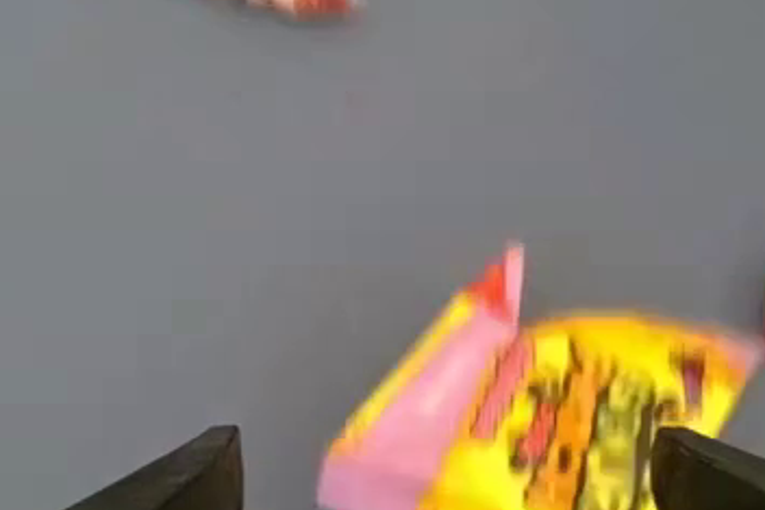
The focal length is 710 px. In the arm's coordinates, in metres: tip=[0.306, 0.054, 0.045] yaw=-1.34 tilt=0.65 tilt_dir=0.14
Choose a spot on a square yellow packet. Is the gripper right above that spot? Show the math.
Square yellow packet: pixel (544, 469)
Where the gripper would land: (425, 493)
Error right in the picture ≈ 0.025 m
Error up in the picture ≈ 0.004 m
Picture right, in the arm's axes = (cos(yaw), sin(yaw)) = (cos(-1.34), sin(-1.34)) = (0.229, -0.973)
Picture up, in the arm's axes = (-sin(yaw), cos(yaw)) = (0.973, 0.229)
Move = error right × picture right + error up × picture up = 0.025 × (0.229, -0.973) + 0.004 × (0.973, 0.229) = (0.010, -0.023) m
Goal = tip + move = (0.306, 0.054) + (0.010, -0.023) = (0.316, 0.031) m
Distance to move = √(0.010² + (-0.023)²) = 0.025 m
Lined up (within 0.02 m)? 0.025 ≥ 0.02, so no
